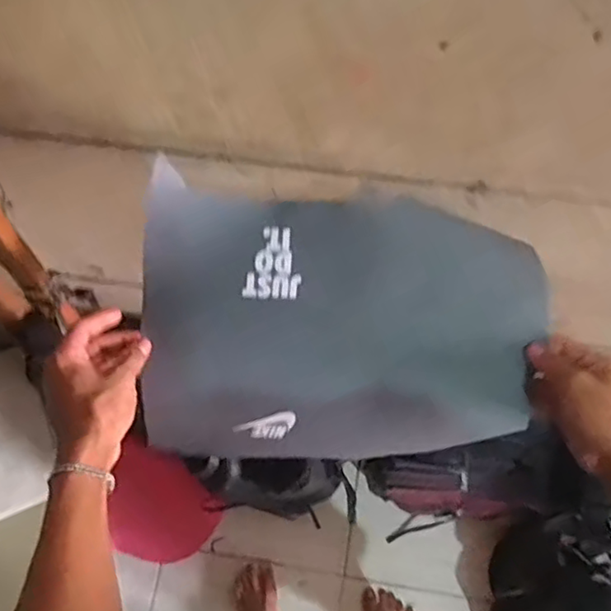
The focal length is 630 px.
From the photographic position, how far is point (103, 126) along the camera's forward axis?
62.6cm

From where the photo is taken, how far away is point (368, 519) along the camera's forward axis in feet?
4.25

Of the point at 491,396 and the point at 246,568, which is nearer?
the point at 491,396

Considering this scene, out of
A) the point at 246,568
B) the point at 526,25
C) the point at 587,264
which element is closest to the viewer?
the point at 526,25

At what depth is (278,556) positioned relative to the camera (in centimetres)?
128.0

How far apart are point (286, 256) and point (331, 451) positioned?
195 millimetres

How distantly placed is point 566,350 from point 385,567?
0.88m

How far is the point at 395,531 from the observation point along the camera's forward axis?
4.214 ft

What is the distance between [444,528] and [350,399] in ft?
2.60

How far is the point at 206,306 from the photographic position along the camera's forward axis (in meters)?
0.62

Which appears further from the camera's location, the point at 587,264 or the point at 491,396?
the point at 587,264

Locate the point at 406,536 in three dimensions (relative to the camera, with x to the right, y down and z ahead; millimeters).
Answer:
(211, 480, 1283)

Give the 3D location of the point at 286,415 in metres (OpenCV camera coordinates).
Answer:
(-0.017, 0.102, 0.576)

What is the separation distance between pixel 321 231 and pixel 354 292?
67mm

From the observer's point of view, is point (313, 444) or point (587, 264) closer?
point (313, 444)

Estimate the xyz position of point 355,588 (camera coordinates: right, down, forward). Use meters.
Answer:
(0.102, 0.571, 1.243)

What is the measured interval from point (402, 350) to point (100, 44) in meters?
0.38

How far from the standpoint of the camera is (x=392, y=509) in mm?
1296

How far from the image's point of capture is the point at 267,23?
0.49m

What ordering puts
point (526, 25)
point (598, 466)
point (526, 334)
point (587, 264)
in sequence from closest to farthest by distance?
point (526, 25) < point (598, 466) < point (526, 334) < point (587, 264)

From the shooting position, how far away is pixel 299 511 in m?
1.29

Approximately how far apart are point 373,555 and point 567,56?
106.4 cm

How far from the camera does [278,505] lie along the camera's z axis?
1292 mm
